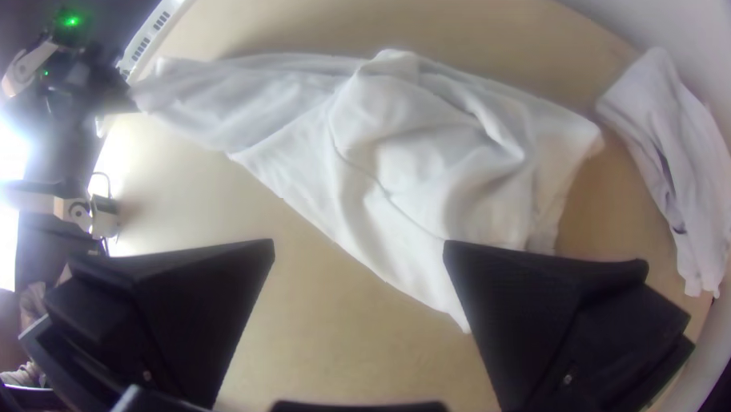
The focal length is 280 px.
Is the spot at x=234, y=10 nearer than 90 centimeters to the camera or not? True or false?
true
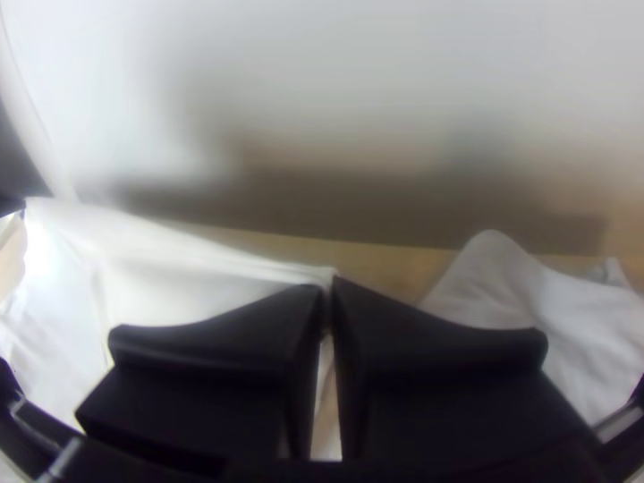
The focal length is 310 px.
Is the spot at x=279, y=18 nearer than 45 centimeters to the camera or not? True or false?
true
